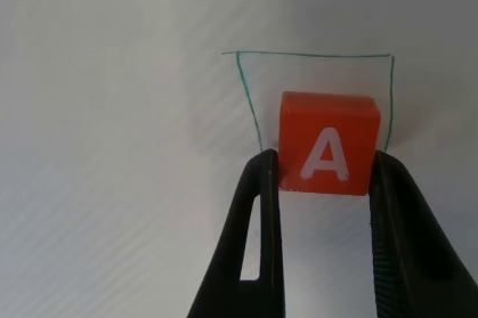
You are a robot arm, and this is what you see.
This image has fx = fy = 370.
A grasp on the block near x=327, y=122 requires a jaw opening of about 29 millimetres.
